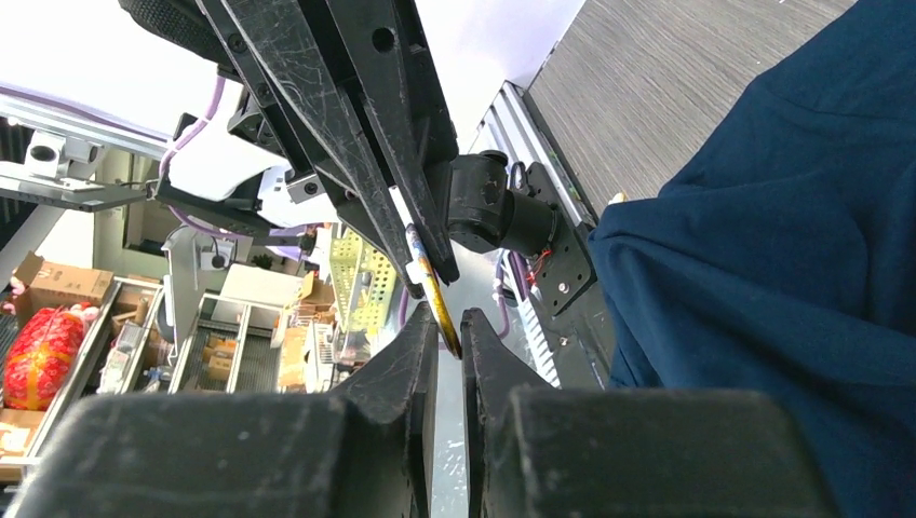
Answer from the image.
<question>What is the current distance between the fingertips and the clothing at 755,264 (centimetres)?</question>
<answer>17.0cm</answer>
